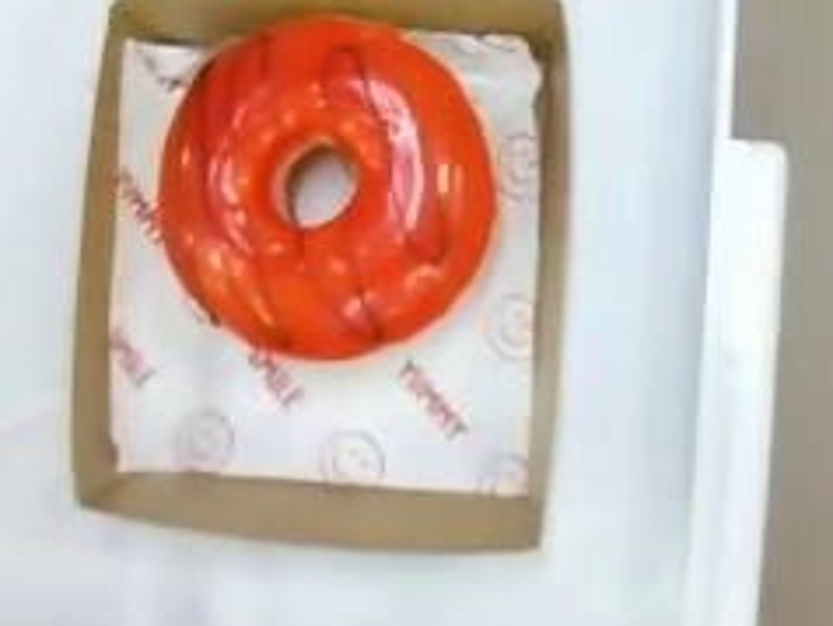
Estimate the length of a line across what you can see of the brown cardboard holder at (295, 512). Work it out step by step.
Real size ≈ 13.7 cm
Opposite edges: (82, 249), (564, 277)
Size in the image = √((564 − 82)² + (277 − 249)²) = 483 px
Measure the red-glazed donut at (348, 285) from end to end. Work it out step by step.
Real size ≈ 8.9 cm
Opposite edges: (325, 19), (325, 358)
Size in the image = 358 − 19 = 339 px
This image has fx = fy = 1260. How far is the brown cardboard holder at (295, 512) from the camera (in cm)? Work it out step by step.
Depth = focal length × real size / size in the image = 1260 × 13.7 / 483 = 35.7 cm
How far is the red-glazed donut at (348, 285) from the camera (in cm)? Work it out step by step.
Depth = focal length × real size / size in the image = 1260 × 8.9 / 339 = 33.1 cm
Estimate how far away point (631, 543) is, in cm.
34.6
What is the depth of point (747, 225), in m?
0.318
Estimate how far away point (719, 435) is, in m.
0.318
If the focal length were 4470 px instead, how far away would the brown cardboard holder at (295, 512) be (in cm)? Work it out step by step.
Depth = focal length × real size / size in the image = 4470 × 13.7 / 483 = 126.8 cm
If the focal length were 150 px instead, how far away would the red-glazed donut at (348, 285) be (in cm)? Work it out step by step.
Depth = focal length × real size / size in the image = 150 × 8.9 / 339 = 3.9 cm
